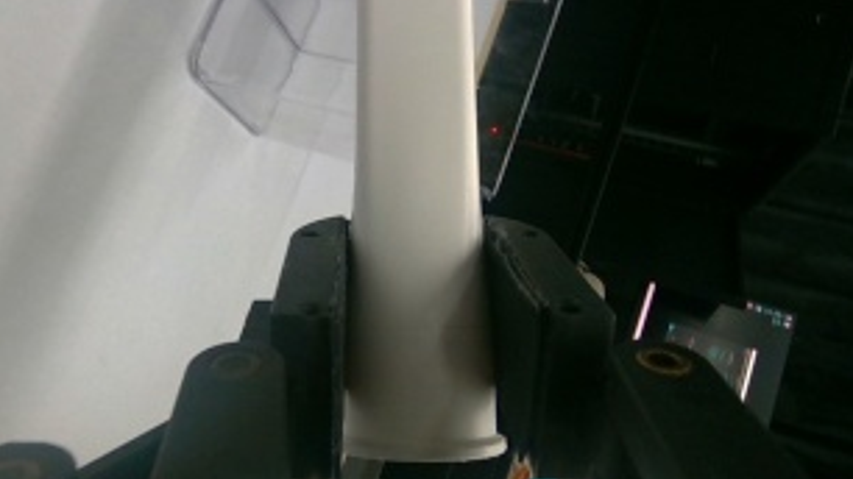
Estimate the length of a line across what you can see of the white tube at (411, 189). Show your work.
Real span ≈ 1.7 cm
Edge pixels: (355, 189), (478, 189)
Span in the image = 478 − 355 = 123 px
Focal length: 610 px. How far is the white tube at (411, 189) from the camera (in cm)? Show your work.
Distance from the camera = focal length × real span / span in the image = 610 × 1.7 / 123 = 8.4 cm
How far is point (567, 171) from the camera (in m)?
1.831
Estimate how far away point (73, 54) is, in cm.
16.3
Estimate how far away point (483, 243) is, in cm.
8.4
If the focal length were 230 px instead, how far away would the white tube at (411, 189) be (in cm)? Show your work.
Distance from the camera = focal length × real span / span in the image = 230 × 1.7 / 123 = 3.2 cm
